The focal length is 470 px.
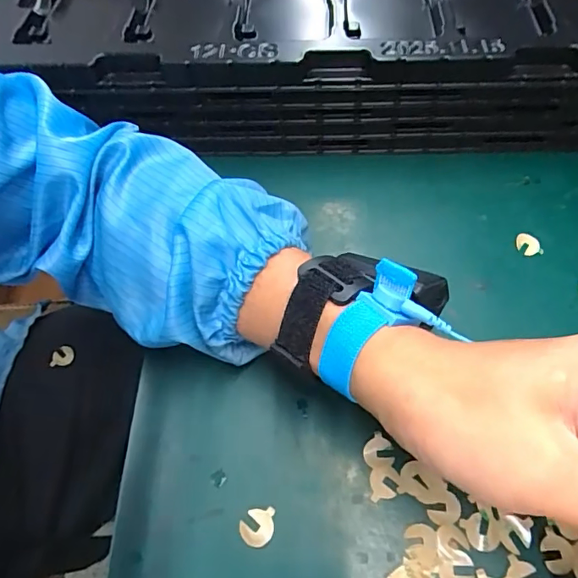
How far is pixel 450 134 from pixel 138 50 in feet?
0.818

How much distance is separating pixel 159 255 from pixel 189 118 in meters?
0.147

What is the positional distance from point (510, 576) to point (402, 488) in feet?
0.212

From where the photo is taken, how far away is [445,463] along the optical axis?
0.588 feet

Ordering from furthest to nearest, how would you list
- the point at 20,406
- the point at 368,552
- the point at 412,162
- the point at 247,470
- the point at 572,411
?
1. the point at 20,406
2. the point at 412,162
3. the point at 247,470
4. the point at 368,552
5. the point at 572,411

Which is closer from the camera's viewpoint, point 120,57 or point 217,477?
point 217,477

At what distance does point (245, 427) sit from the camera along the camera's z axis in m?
0.290

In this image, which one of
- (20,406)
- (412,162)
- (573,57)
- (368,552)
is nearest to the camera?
(368,552)

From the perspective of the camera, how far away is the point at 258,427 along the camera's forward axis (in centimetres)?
28.9

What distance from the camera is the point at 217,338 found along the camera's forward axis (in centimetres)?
27.3

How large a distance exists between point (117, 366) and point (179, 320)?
0.739 ft

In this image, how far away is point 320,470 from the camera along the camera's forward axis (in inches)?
10.84

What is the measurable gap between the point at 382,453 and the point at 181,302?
0.465ft

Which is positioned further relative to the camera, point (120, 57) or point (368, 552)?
point (120, 57)

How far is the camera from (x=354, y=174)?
390mm

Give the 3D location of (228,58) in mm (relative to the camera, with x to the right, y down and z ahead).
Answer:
(-43, -166, 336)

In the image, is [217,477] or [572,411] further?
[217,477]

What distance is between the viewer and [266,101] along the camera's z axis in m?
0.356

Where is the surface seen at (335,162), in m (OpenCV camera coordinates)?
(0.041, -0.109, 0.398)

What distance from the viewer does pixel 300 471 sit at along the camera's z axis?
0.276 meters

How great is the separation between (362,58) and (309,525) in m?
0.306

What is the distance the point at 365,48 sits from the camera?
33.1 cm

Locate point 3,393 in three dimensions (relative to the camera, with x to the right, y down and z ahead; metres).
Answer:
(-0.246, 0.090, 0.440)
